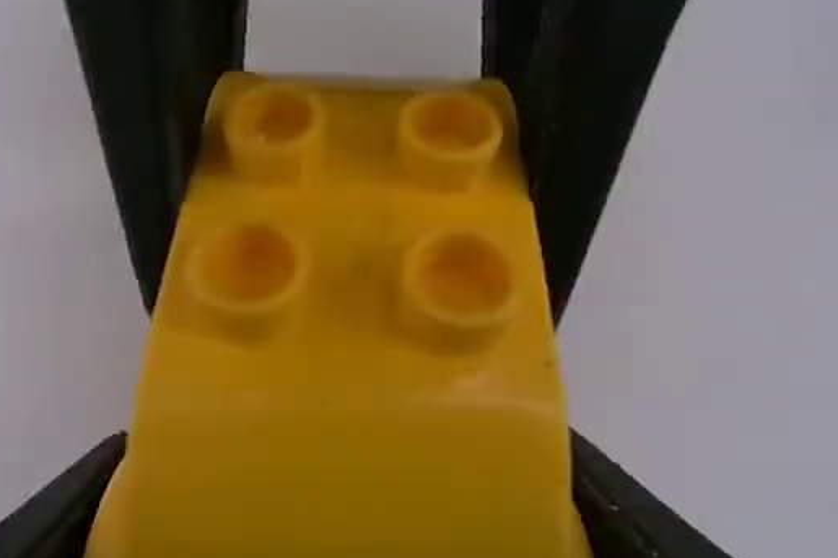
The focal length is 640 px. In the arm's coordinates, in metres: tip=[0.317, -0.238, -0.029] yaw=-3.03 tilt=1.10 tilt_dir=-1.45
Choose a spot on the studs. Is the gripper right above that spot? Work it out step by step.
Studs: pixel (454, 282)
Where the gripper would land: (337, 464)
Gap right in the image ≈ 0.012 m
Gap up in the image ≈ 0.001 m
Image right, in the arm's axes = (cos(yaw), sin(yaw)) = (cos(-3.03), sin(-3.03)) = (-0.994, -0.111)
Image up, in the arm's axes = (-sin(yaw), cos(yaw)) = (0.111, -0.994)
Move = gap right × image right + gap up × image up = 0.012 × (-0.994, -0.111) + 0.001 × (0.111, -0.994) = (-0.012, -0.002) m
New position = tip + move = (0.317, -0.238) + (-0.012, -0.002) = (0.305, -0.240) m
Length of the move = √((-0.012)² + (-0.002)²) = 0.012 m
Lined up (within 0.02 m)? 0.012 < 0.02, so yes
